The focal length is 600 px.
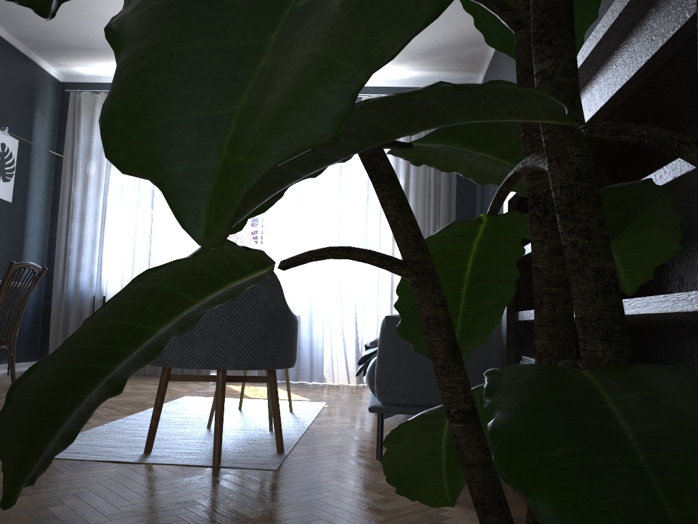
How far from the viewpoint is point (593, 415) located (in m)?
0.19

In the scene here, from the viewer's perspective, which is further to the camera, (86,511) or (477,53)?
(477,53)

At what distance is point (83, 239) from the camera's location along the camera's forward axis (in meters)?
5.95

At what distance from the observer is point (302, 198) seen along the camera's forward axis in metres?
5.79

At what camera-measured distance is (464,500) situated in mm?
1921

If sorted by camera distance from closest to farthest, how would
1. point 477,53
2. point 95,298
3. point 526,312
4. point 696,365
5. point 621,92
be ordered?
point 621,92 < point 696,365 < point 526,312 < point 477,53 < point 95,298

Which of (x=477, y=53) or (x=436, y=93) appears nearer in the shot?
(x=436, y=93)

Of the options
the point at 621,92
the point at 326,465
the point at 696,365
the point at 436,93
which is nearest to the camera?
the point at 436,93

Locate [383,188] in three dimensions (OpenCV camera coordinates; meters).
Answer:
(0.02, -0.04, 0.33)

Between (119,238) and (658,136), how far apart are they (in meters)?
6.19

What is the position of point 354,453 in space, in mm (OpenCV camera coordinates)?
(22, 773, 2572)

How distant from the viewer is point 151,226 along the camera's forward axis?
586 cm

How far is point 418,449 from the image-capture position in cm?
45

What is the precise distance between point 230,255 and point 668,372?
7.5 inches

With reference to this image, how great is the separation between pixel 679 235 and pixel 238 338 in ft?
6.72

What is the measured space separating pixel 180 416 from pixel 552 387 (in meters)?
3.41

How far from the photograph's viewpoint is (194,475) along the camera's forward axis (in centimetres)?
211

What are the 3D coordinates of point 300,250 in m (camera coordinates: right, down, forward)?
(-0.46, -0.20, 5.74)

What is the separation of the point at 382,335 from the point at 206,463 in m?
0.84

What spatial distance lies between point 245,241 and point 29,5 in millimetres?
5835

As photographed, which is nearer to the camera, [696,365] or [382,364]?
[696,365]

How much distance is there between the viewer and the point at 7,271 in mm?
3104

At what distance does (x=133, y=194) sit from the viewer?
5949mm
